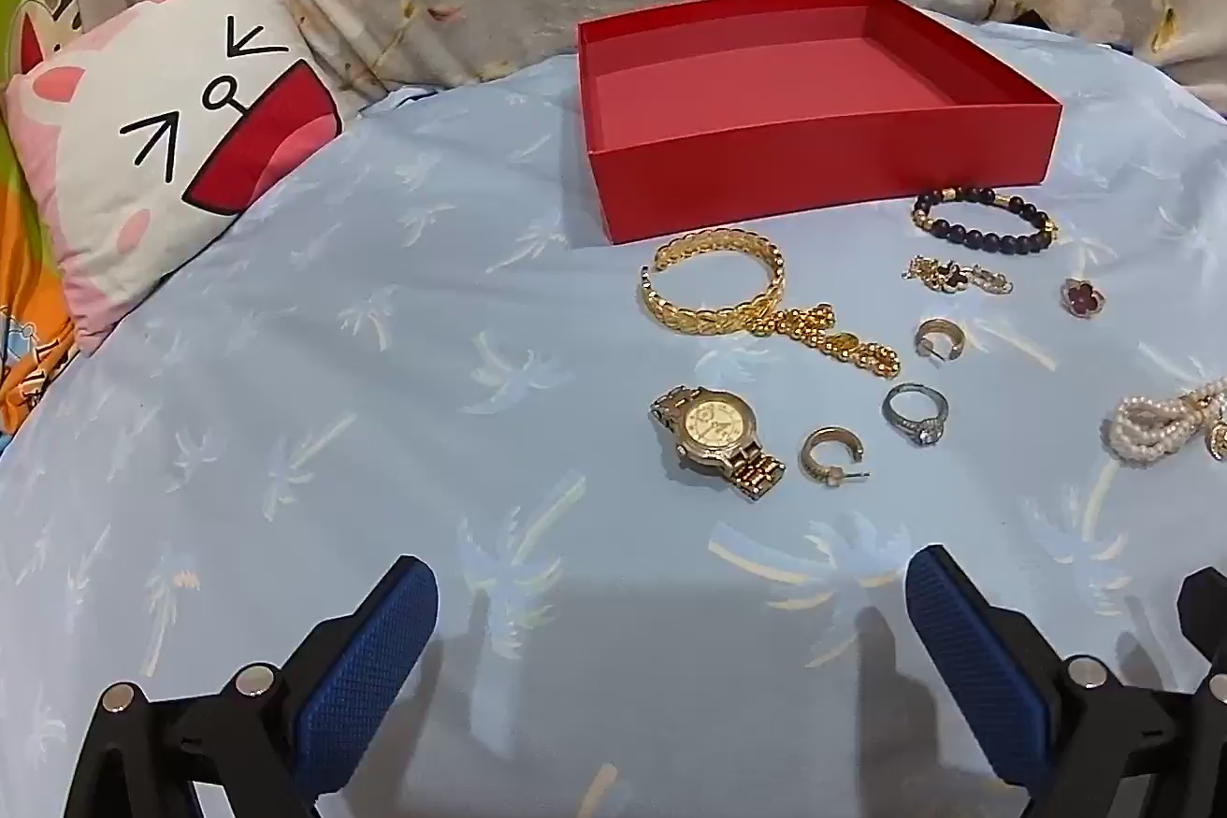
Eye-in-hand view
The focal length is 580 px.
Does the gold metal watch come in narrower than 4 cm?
Yes

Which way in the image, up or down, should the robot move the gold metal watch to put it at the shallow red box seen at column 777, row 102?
up

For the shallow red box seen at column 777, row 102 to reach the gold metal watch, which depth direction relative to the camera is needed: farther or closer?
closer

